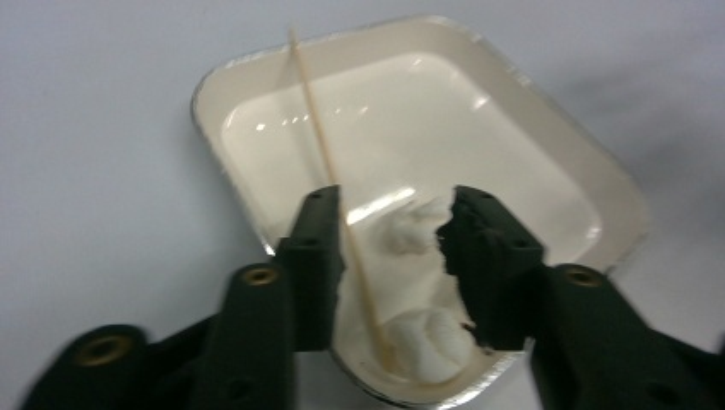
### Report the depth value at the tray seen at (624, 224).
157 mm.

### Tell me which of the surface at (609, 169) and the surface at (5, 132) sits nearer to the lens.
The surface at (5, 132).

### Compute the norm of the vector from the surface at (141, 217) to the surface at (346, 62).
116 mm.

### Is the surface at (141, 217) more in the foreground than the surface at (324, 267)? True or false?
False.

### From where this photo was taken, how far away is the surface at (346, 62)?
184 mm.

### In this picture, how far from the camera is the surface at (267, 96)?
169 mm.

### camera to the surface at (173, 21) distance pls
189 mm.

